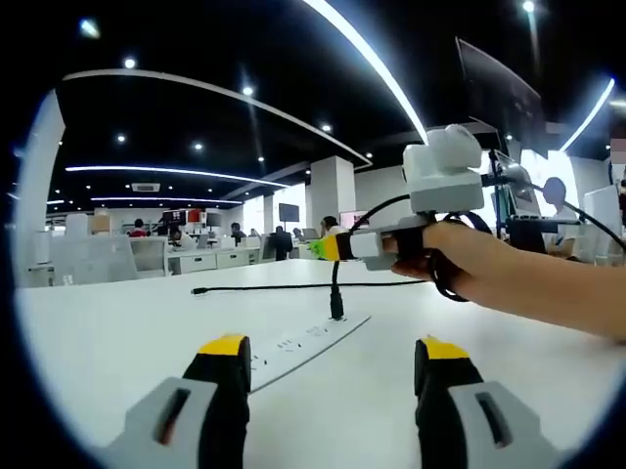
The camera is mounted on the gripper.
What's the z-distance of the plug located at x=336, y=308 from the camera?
0.247 m
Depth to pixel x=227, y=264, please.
1.985 m
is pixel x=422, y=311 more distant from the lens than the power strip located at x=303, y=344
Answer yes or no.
yes
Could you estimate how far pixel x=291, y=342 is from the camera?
0.195 m
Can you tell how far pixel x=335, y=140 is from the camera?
3.535 m
